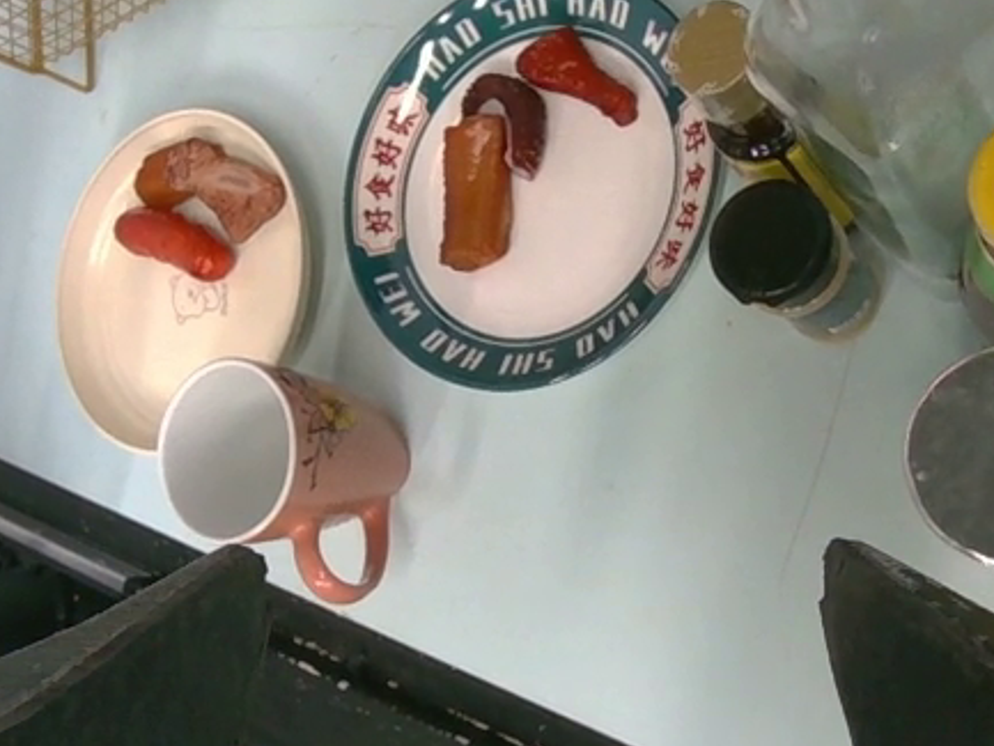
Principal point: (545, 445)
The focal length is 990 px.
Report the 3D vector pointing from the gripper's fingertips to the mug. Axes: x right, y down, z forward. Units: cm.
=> (-10.2, -0.2, 26.9)
